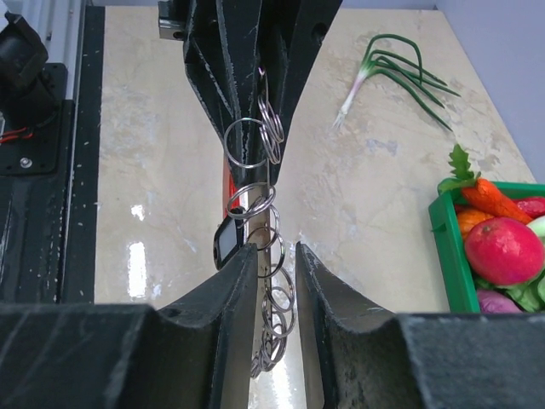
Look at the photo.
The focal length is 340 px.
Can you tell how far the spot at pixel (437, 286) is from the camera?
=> approx. 46.6 centimeters
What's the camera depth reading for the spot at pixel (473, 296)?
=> approx. 39.7 centimeters
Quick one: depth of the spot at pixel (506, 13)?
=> approx. 60.0 centimeters
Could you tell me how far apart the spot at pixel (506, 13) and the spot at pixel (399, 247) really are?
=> approx. 48.8 centimeters
